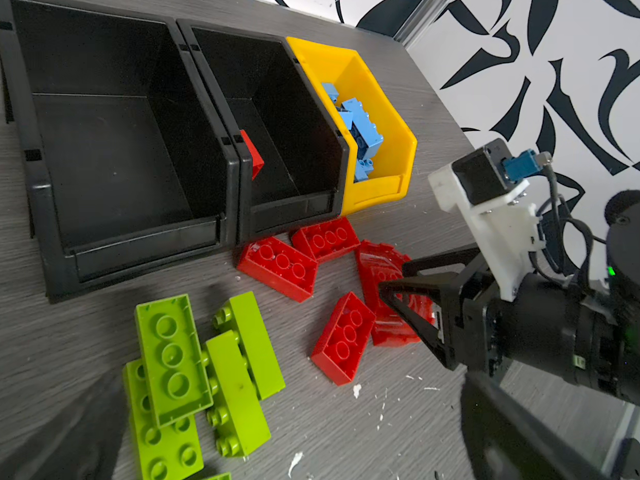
Side of the yellow bin at <333, 65> with respect to the end effector: left or right?
right
Estimate the camera's range to the yellow bin at <333, 65>.
43.4 cm
Gripper-frame vertical error to the yellow bin at <333, 65>?
up by 3.3 cm
